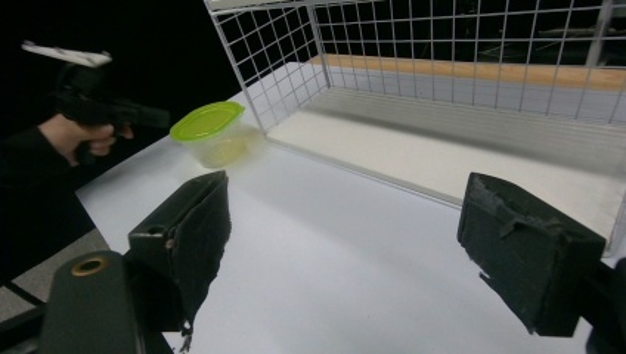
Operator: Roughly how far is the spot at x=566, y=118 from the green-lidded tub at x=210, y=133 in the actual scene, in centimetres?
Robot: 41.0 centimetres.
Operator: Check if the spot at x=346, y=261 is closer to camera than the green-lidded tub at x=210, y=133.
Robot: Yes.
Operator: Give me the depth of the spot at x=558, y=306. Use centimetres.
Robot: 6.4 centimetres.
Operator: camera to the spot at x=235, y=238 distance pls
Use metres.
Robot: 0.345 metres.
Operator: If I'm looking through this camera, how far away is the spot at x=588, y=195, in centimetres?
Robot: 25.6 centimetres.
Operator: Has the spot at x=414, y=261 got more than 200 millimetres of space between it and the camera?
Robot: Yes.
